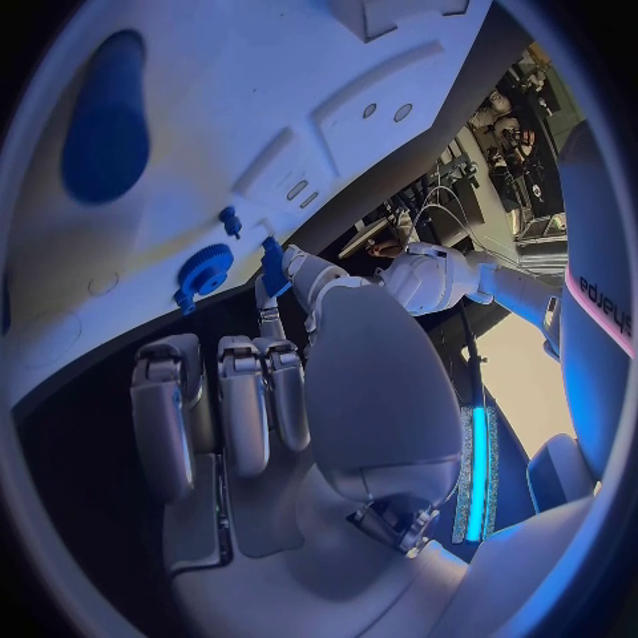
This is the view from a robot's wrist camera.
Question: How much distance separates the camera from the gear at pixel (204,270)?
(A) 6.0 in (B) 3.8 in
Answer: (A)

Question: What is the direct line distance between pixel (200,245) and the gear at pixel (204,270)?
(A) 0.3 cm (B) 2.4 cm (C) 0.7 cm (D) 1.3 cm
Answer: (B)

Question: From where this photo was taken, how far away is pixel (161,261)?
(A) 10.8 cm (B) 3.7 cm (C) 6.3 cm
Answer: (A)

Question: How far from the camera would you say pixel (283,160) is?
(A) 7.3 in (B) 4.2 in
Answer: (B)

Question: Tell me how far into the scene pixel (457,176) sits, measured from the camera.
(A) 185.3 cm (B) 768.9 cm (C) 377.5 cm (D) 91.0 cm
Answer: (D)

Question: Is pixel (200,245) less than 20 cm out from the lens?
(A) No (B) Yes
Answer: (B)

